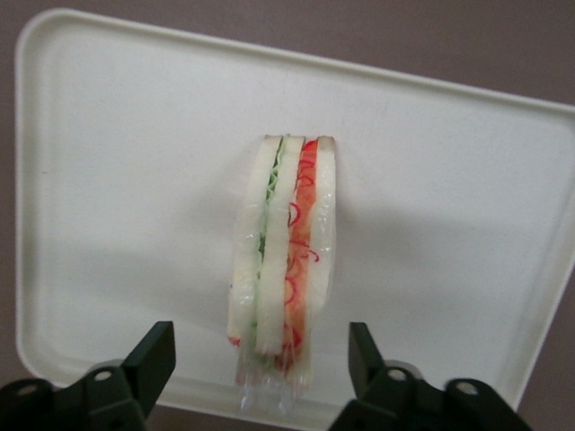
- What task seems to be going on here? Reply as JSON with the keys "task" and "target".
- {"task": "picking up or placing an item", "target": "wrapped sandwich"}
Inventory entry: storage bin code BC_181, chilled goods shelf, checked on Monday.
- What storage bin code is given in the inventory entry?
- The storage bin code is BC_181.
- What's the distance between the gripper's fingertips and the sandwich near x=283, y=260? [cm]
- Approx. 3.4cm.
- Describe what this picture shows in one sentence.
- A sandwich in clear wrapping lies on a pale tray, with two black gripper fingers reaching in from the bottom of the view.
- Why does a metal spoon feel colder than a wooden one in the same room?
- Metal conducts heat away from your hand faster than wood does, so it feels colder.
